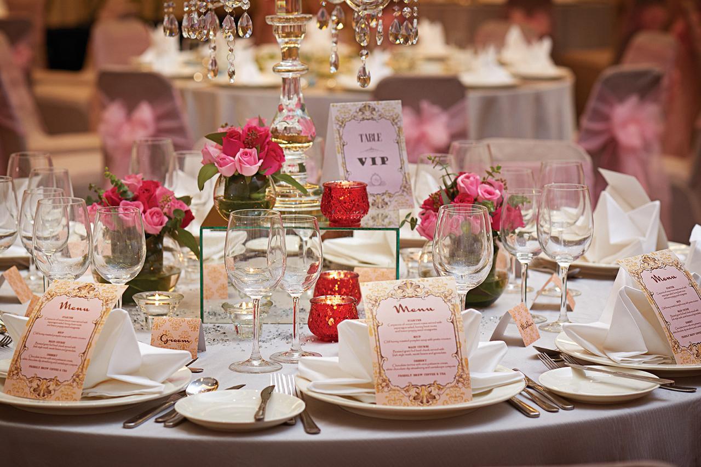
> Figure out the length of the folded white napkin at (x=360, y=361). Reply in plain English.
About 0.25m, I think.
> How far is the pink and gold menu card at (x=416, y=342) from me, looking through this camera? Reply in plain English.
Estimated at 1.65m.
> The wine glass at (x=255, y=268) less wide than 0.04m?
Nope
